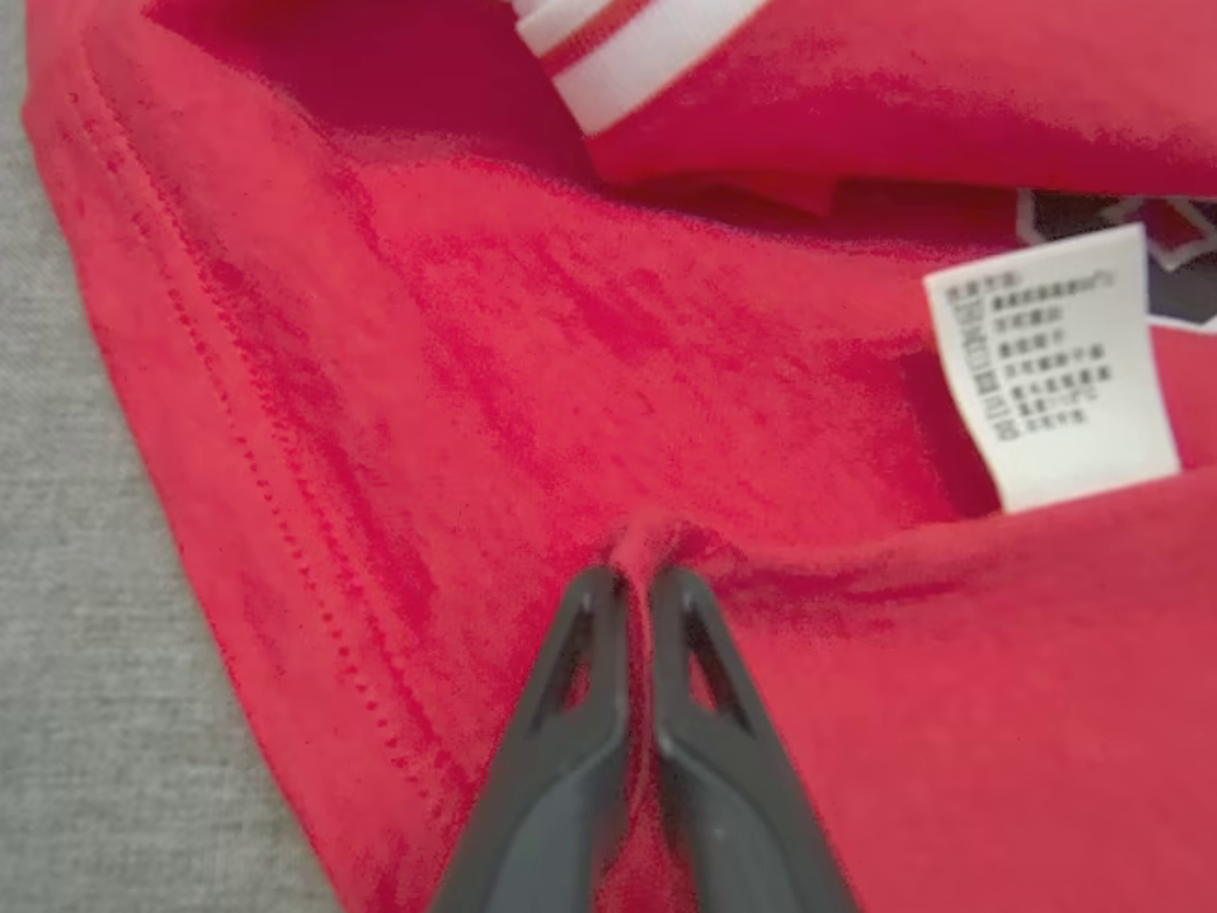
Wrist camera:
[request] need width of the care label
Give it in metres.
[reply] 0.026 meters.
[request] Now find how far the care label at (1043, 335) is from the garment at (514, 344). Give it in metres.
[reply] 0.070 meters.
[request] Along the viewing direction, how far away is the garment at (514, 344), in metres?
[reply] 0.129 meters.
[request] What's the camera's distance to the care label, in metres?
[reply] 0.113 meters.
